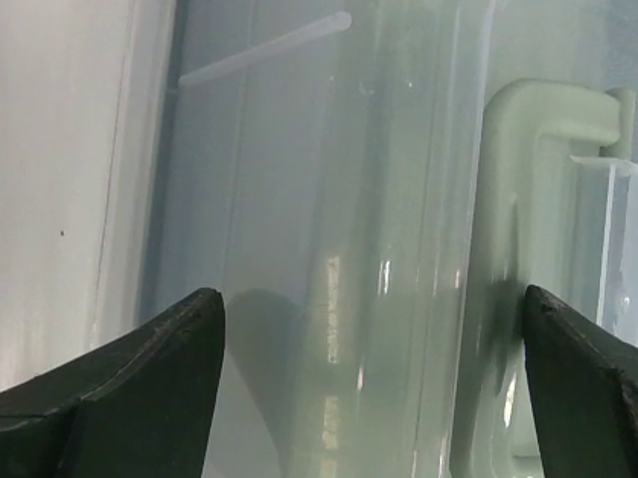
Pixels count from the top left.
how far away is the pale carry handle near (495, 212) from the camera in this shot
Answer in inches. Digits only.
5.4
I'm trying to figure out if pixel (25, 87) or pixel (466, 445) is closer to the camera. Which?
pixel (466, 445)
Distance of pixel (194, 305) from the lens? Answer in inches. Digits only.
5.2
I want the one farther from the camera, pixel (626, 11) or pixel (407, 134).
pixel (626, 11)
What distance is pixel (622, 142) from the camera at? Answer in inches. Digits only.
6.2
